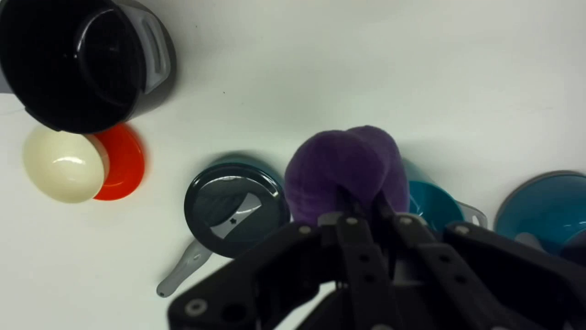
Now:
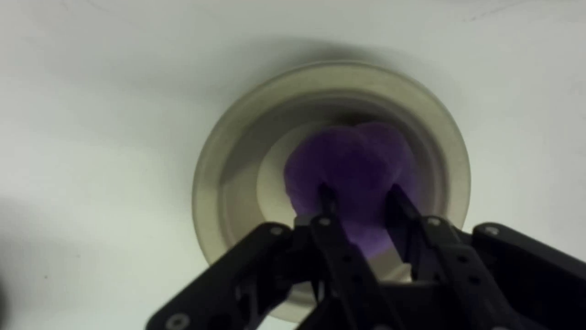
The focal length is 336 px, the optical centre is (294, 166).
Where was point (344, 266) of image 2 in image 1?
on the gripper
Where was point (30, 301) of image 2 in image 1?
[193, 51]
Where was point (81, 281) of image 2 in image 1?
[223, 28]
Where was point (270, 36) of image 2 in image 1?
out of view
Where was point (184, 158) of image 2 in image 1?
out of view
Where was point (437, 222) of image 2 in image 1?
on the gripper
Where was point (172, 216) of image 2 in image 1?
out of view
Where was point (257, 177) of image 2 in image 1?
out of view
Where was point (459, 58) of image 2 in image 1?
out of view
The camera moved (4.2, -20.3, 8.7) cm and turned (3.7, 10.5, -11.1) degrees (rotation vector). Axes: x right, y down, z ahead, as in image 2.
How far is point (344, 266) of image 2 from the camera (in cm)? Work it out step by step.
Match in image 1: it moves with the camera, so can't triangulate
Depth ≈ 9.4 cm
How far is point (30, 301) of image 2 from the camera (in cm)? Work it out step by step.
Match in image 1: (193, 51)
Lens distortion: small
Corrected for the turn = (193, 51) rotated by (-3.7, -10.5, 11.1) degrees = (149, 44)
Shift in y = 44 - 301 = -257 px
Pixels from centre = 44 - 166 = -122 px
Depth = (focal length × move down - pixels from centre × move ahead) / shift = (336 × (-20.3) - (-122) × 8.7) / (-257) = (-6820.8 - (-1061.4)) / (-257) = -5759.4 / (-257) = 22.4 cm
